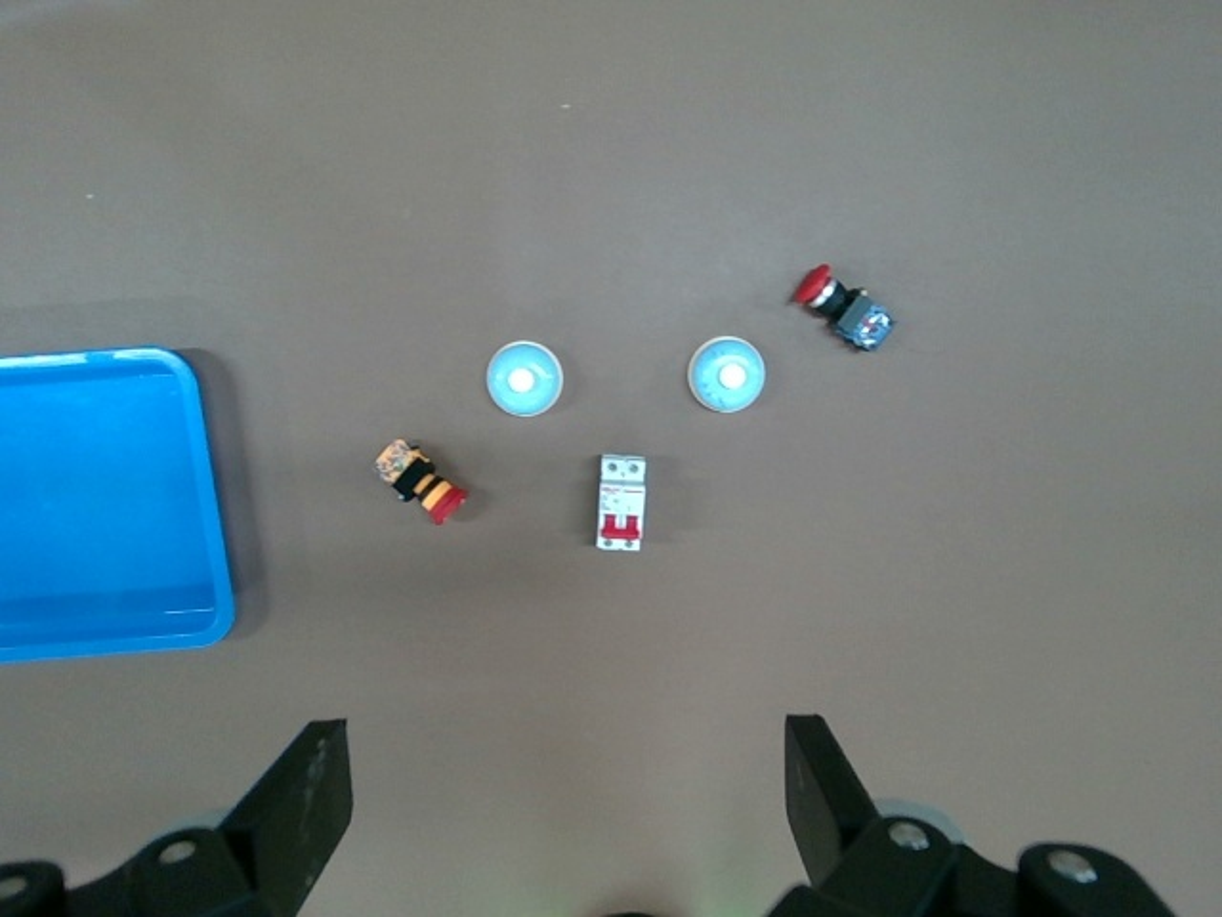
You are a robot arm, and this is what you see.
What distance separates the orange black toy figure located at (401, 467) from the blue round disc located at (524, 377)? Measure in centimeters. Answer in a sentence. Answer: As the crow flies, the orange black toy figure located at (401, 467) to the blue round disc located at (524, 377) is 13.0 cm.
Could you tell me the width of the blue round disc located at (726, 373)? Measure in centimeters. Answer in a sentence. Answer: The real width of the blue round disc located at (726, 373) is roughly 6.2 cm.
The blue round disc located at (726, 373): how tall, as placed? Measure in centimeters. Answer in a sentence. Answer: The blue round disc located at (726, 373) rises 4.2 cm from the table.
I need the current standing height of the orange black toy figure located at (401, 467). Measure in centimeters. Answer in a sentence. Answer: The orange black toy figure located at (401, 467) stands 3.5 cm high.
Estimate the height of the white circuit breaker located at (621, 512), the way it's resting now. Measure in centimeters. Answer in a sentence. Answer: As it sits, the white circuit breaker located at (621, 512) is 6.6 cm tall.
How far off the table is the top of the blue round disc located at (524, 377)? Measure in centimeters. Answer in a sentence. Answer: The top of the blue round disc located at (524, 377) is 4.1 cm above the table.
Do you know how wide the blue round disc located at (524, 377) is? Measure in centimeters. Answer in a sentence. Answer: A grasp on the blue round disc located at (524, 377) requires a jaw opening of about 6.1 cm.
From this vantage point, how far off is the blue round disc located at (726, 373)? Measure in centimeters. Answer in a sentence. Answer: The blue round disc located at (726, 373) sits 59.6 cm from the camera.
